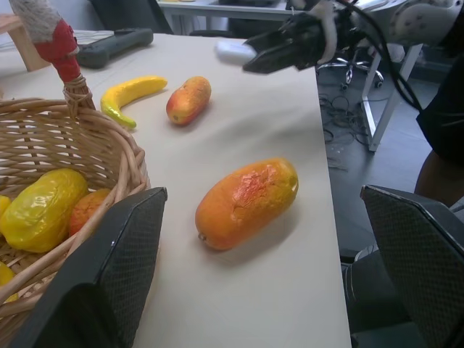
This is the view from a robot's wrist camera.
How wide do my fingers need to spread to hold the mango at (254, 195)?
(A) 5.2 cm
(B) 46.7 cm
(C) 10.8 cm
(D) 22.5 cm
A
